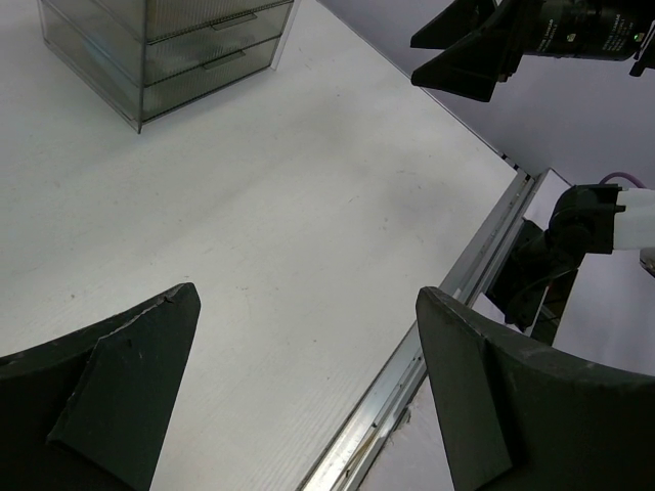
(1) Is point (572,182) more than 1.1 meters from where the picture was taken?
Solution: no
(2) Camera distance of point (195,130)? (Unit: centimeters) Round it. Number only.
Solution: 48
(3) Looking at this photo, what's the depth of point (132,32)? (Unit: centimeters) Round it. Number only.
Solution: 36
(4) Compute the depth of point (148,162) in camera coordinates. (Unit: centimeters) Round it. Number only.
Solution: 43
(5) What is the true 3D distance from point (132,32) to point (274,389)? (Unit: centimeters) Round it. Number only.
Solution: 35
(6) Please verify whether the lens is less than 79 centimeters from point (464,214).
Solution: yes
